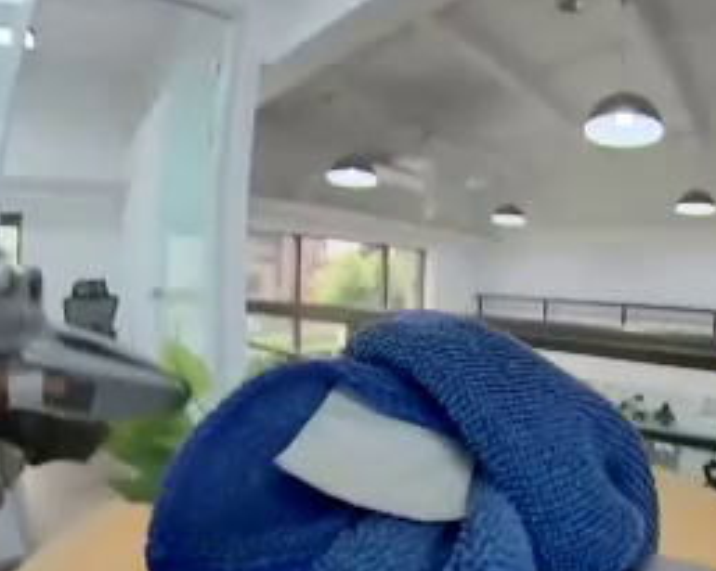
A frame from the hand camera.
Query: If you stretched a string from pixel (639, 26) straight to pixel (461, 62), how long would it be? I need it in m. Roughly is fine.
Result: About 1.85 m
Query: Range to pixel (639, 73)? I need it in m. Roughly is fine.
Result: About 3.72 m
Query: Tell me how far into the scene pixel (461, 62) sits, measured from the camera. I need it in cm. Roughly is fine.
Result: About 418 cm
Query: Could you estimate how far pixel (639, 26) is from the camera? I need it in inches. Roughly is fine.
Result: About 111 in
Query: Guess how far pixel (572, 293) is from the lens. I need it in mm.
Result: About 6313 mm
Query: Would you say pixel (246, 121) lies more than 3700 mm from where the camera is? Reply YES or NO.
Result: NO
